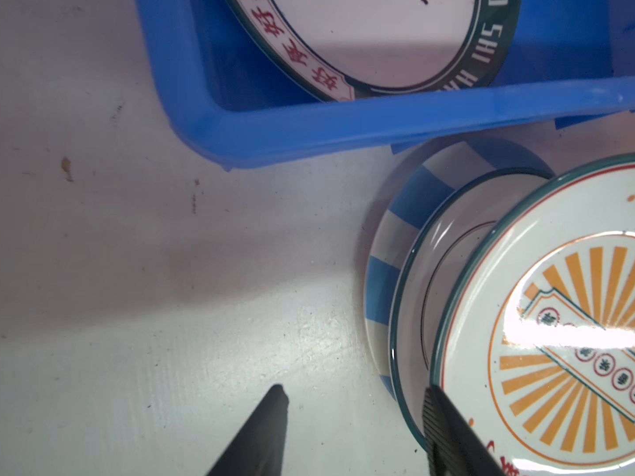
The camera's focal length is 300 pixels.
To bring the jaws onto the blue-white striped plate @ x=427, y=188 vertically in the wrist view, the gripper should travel 2.7cm up.
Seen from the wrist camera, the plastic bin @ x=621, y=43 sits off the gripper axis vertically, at 11.2cm up.
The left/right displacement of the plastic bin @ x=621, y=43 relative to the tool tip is 23.2cm to the right.
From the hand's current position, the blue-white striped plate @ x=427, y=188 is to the right.
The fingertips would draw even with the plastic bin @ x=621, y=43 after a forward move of 23.0cm.
